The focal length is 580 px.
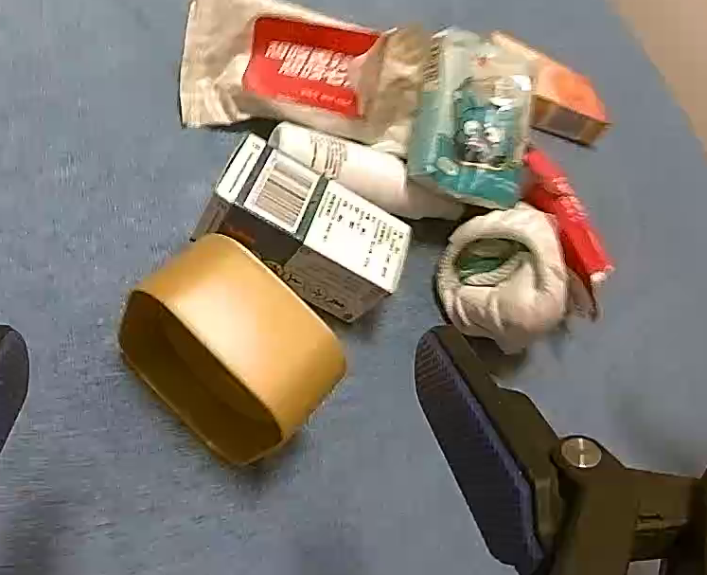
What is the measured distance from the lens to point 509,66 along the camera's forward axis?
26.3 centimetres

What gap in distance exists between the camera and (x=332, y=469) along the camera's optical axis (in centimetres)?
21.6

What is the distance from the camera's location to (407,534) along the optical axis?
217mm

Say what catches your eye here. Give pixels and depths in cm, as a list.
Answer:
- white-and-blue barcode box (312, 233): 21.3 cm
- blue cloth (38, 20): 23.8 cm
- red-labelled white wrapper (293, 67): 25.0 cm
- brown paper cup (232, 361): 14.9 cm
- teal packet (473, 124): 25.5 cm

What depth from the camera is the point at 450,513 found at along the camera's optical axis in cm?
22.9

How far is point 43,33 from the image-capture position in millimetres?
236

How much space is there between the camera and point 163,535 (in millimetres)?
178

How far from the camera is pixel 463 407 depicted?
10.2cm

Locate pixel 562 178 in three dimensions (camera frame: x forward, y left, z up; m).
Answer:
(0.267, -0.103, 0.048)

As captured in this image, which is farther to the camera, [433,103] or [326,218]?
[433,103]

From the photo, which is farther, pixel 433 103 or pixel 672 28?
pixel 672 28

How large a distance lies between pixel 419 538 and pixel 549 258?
0.123 meters

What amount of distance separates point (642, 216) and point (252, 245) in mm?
303

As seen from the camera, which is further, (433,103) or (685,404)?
(685,404)

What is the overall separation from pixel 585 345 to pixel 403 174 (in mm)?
142

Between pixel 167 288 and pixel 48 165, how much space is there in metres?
0.108

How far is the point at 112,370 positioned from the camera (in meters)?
0.193

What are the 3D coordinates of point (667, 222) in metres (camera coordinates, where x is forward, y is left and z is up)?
(0.401, -0.245, 0.037)
